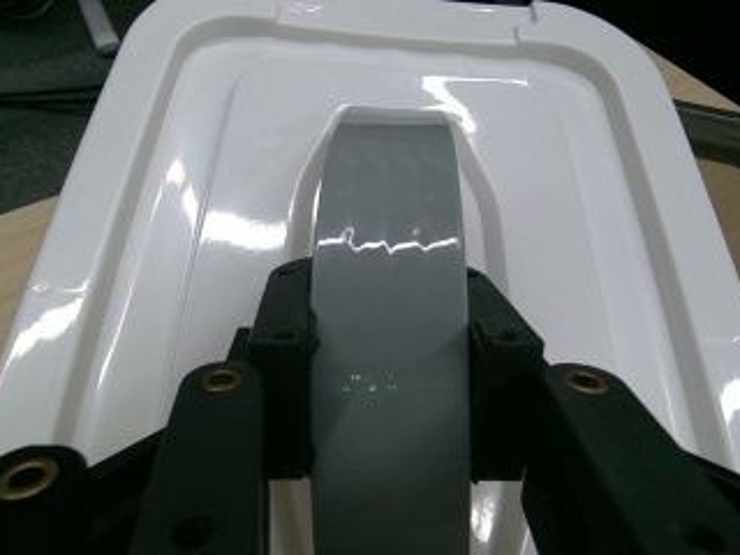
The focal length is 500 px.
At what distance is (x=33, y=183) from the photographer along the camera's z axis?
3.741ft

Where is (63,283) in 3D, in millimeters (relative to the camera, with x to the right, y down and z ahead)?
(-60, 1, 93)

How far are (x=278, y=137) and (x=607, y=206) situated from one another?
3.65 inches

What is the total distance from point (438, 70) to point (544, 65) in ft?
0.121

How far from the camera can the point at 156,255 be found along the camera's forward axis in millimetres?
110

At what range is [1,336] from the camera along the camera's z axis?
29.1cm

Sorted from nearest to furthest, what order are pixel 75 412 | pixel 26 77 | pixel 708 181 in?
pixel 75 412 < pixel 708 181 < pixel 26 77

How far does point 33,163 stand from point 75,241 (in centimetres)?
135.4

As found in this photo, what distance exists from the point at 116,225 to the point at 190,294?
0.022 m

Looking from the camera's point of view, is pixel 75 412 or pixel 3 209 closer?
pixel 75 412

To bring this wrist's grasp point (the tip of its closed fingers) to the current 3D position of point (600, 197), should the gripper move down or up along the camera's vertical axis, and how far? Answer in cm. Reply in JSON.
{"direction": "up", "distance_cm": 3.0}

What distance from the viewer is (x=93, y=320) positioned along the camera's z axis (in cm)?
9.4

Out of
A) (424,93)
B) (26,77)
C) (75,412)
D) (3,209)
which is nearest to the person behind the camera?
(75,412)

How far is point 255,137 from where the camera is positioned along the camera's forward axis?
13.8cm

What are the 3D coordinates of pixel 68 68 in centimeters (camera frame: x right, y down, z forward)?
(-87.9, -61.0, 139.2)

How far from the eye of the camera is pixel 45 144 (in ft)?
3.989

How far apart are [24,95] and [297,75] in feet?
5.052

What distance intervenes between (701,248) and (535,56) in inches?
3.31

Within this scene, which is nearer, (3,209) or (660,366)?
(660,366)

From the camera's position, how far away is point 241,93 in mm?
147

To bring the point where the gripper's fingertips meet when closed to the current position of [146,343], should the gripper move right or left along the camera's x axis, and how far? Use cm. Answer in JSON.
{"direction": "left", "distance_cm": 4.6}

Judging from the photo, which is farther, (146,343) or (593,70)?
(593,70)

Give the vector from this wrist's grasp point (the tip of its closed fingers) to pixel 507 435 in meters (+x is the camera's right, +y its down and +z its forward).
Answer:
(0.020, 0.017, -0.036)

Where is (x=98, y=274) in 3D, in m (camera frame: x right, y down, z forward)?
(-0.054, -0.001, 0.096)

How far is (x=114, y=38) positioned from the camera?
1445mm

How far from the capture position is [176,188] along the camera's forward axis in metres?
0.123

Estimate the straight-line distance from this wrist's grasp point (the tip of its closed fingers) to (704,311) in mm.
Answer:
71
